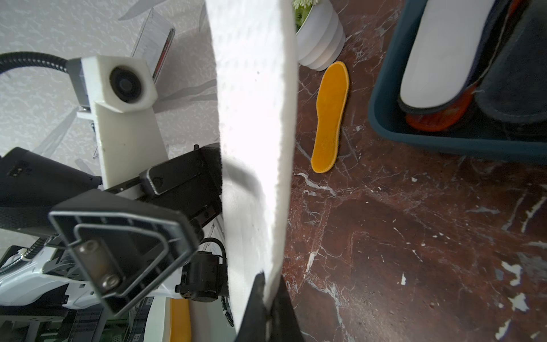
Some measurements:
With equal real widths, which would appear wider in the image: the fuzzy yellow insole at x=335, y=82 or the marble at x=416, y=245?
The marble
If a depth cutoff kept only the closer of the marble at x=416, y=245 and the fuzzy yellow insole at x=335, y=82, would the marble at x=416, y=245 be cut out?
No
